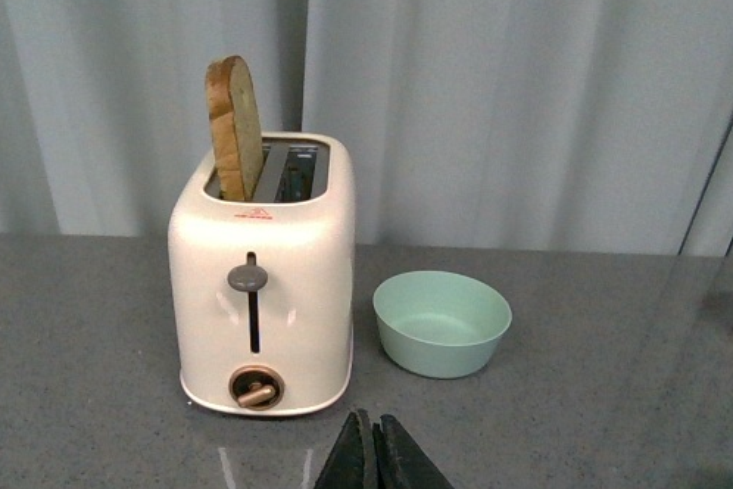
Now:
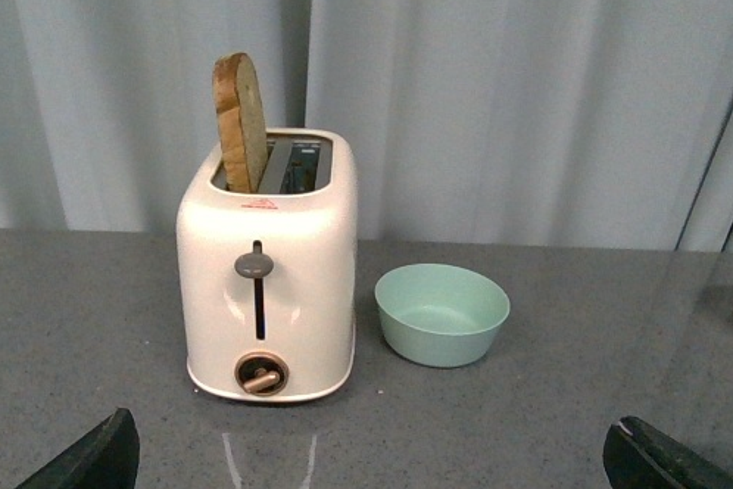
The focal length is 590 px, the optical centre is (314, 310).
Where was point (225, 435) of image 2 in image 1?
[220, 450]
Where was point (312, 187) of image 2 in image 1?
[308, 194]
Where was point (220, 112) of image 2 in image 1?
[213, 118]
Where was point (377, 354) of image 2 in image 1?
[375, 364]
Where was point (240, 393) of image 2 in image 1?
[234, 407]
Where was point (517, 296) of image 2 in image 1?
[518, 304]
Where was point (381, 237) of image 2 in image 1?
[380, 241]
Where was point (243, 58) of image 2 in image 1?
[237, 61]
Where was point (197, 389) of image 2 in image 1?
[191, 402]
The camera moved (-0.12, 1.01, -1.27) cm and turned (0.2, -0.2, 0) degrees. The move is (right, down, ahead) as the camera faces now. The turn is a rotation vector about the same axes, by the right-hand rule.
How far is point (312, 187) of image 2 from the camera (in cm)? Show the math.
Same point in image 1: (308, 194)
Lens distortion: small
Corrected for the turn = (308, 194) rotated by (-0.2, 0.2, 0) degrees = (310, 196)
Disparity in y = 196 - 187 = 9 px, too small to triangulate
Estimated depth ≈ 44.7 cm
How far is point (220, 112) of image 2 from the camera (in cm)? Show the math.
Same point in image 1: (213, 118)
Lens distortion: small
Corrected for the turn = (213, 118) rotated by (-0.2, 0.2, 0) degrees = (215, 120)
Disparity in y = 120 - 112 = 8 px, too small to triangulate
Estimated depth ≈ 41.7 cm
